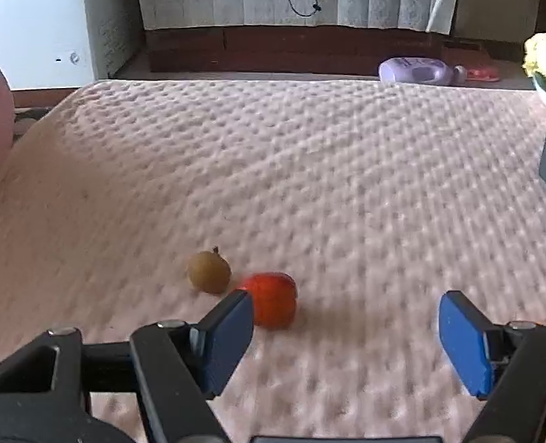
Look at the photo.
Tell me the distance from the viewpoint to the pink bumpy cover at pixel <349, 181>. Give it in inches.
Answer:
approx. 15.7 inches
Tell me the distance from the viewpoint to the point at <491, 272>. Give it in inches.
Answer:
approx. 12.0 inches
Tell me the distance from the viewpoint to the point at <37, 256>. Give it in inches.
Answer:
approx. 13.0 inches
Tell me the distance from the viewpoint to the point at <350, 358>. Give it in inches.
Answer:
approx. 10.3 inches
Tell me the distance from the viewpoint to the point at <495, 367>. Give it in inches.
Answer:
approx. 3.7 inches
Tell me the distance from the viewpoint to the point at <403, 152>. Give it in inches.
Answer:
approx. 17.1 inches
